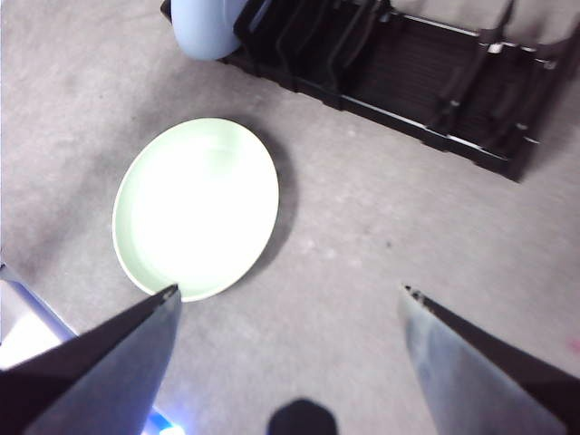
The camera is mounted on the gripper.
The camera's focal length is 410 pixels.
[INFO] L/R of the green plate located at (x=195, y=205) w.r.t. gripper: left
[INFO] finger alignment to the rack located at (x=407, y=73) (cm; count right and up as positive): (+11, +6)
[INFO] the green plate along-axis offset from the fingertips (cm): 32
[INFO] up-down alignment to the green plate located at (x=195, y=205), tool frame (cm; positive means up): -8
